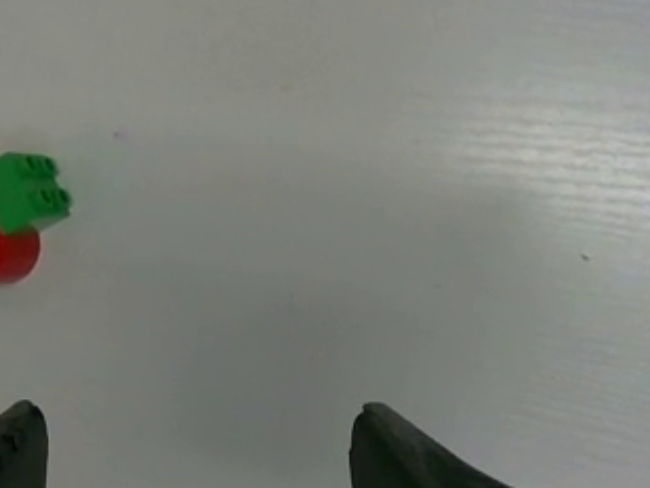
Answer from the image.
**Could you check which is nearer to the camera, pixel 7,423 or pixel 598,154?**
pixel 7,423

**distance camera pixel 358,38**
14 inches

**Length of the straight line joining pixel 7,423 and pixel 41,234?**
10 inches

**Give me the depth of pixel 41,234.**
15 inches

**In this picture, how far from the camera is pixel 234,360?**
14 inches

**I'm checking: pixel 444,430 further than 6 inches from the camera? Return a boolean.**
true

